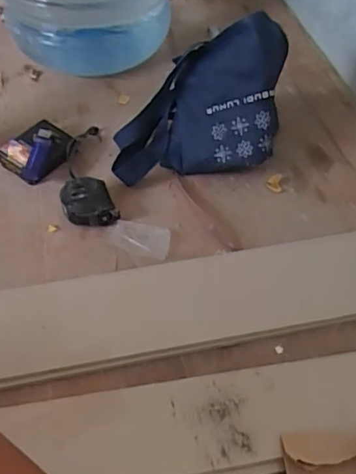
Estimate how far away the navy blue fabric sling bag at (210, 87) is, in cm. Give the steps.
Endpoints: (112, 164), (286, 59)
True size ≈ 25.7 cm
Size in the image = √((286 − 112)² + (164 − 59)²) = 203 px
Focal length ≈ 530 px
Distance = focal length × true size ÷ size in the image = 530 × 25.7 ÷ 203 = 67.1 cm
